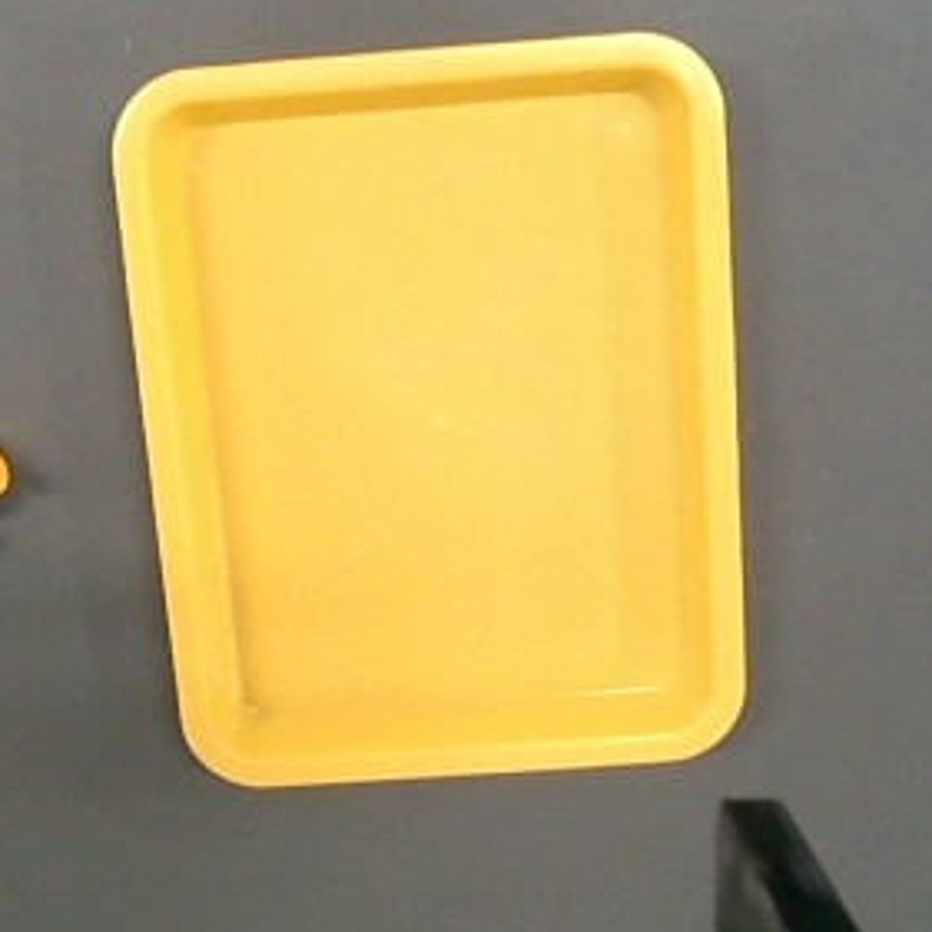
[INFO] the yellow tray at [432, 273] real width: 10.5 inches.
